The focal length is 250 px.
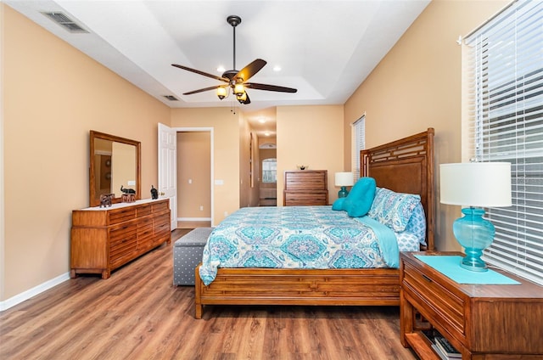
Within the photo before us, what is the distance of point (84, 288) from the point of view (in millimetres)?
2824

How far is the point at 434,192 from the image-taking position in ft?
7.58

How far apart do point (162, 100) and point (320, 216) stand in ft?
13.9

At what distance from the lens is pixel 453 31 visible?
2.07 meters

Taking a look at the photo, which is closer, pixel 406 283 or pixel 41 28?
pixel 406 283

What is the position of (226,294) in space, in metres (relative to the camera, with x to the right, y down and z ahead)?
(-0.39, 0.99, 2.18)

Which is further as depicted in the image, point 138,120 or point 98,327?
point 138,120

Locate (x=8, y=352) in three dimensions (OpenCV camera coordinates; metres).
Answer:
(-1.86, 1.22, 1.78)

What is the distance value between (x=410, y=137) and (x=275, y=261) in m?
1.80

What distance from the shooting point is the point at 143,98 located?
4.71 meters

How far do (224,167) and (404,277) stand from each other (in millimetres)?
4650

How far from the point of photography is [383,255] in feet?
6.95

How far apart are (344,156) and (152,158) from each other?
410 centimetres

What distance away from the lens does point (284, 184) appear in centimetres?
542

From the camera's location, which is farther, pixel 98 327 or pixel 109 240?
pixel 109 240

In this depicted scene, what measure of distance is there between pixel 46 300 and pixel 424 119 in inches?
166

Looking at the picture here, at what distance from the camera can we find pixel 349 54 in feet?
11.2

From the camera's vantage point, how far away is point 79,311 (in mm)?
2336

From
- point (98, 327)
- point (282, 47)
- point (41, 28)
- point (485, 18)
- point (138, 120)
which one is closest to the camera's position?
point (485, 18)

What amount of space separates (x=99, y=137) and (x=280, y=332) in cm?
342

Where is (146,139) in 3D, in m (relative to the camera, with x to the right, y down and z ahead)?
(-2.41, -0.78, 4.83)

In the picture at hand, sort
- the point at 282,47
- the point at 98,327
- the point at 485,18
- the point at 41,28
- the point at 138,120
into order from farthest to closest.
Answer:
the point at 138,120
the point at 282,47
the point at 41,28
the point at 98,327
the point at 485,18

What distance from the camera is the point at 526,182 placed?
1515 mm
